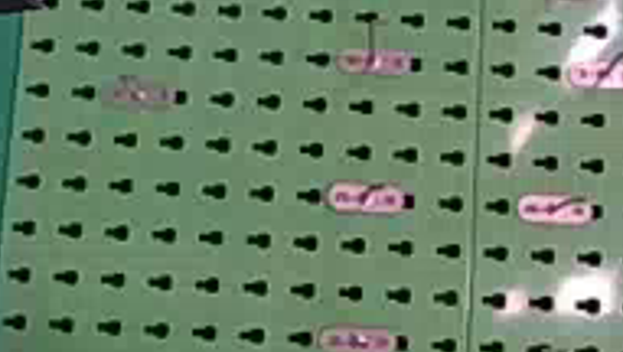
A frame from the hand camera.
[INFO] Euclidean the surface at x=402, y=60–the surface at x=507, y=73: 12.0 cm
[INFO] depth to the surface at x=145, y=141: 77.8 cm
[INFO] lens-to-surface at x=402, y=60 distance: 77.3 cm
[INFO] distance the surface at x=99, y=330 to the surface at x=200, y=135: 23.1 cm
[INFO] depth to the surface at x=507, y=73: 78.6 cm
